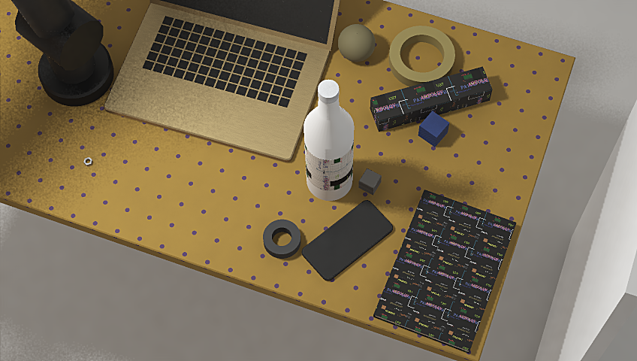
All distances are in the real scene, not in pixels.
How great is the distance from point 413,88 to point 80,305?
1049 mm

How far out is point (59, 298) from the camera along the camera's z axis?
2609 millimetres

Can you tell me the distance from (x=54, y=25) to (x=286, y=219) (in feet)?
1.554

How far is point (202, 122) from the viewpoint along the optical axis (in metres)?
1.955

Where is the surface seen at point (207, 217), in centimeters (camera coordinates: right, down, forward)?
(-18.1, 6.1, 189.3)

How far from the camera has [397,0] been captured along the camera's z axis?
9.643 feet

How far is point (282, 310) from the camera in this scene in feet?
8.494

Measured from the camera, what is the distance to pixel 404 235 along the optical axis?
1.875 m

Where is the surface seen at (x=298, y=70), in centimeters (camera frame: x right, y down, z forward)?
(-3.4, -18.9, 199.6)

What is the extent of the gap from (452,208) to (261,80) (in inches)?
15.63

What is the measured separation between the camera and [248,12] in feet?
6.619

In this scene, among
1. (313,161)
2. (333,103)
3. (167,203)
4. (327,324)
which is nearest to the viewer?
(333,103)

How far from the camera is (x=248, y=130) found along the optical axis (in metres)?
1.948

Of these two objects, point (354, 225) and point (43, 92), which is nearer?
point (354, 225)

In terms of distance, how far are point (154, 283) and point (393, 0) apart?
941 millimetres

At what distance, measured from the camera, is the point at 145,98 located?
1977 mm

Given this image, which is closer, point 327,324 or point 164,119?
point 164,119
